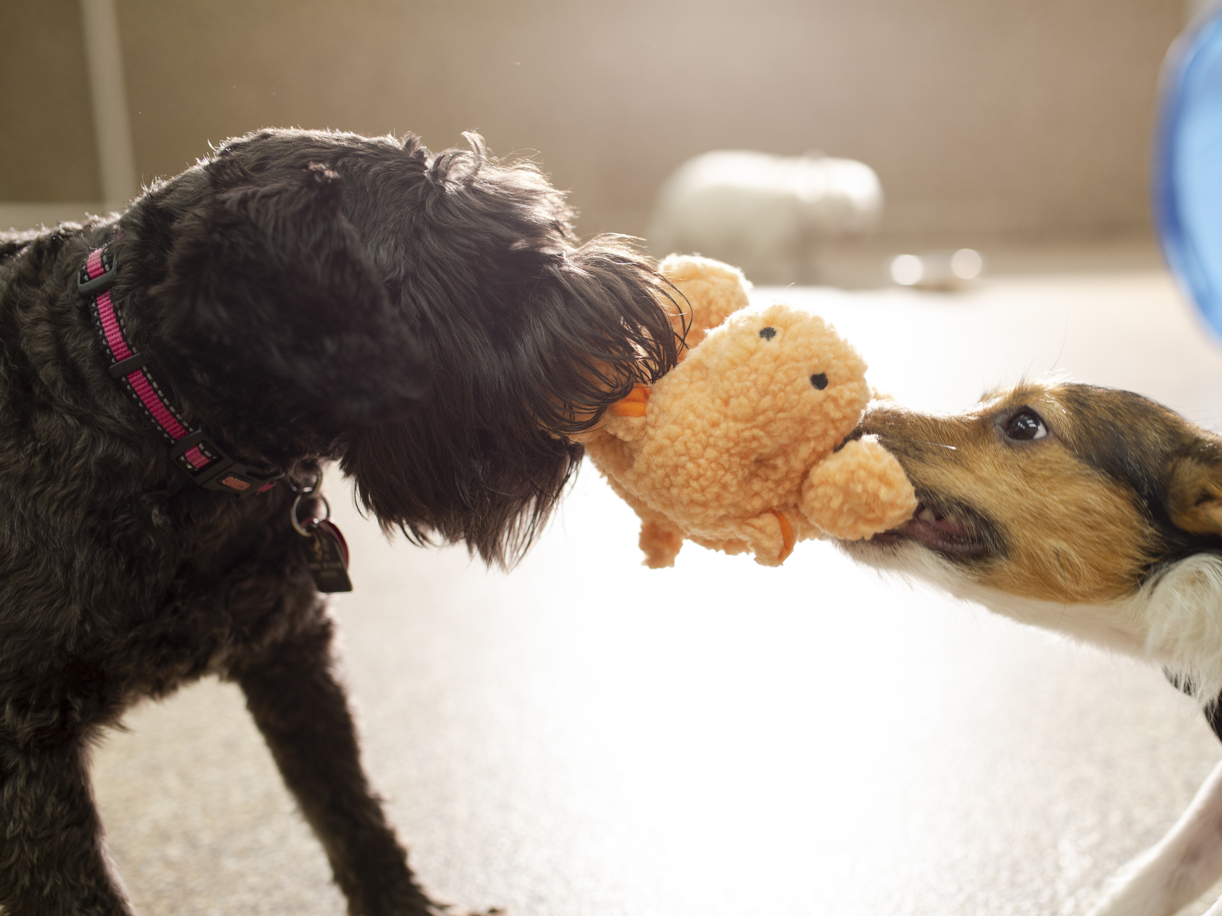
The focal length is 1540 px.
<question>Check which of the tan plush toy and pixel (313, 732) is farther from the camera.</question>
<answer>It would be pixel (313, 732).</answer>
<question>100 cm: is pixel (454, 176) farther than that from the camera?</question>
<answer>no</answer>
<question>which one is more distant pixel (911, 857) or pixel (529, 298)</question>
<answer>Pixel (911, 857) is deeper.</answer>
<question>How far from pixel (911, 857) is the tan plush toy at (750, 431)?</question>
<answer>Looks like 34.4 cm.</answer>
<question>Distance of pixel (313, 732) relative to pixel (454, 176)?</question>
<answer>Around 28.4 cm, point to point.</answer>
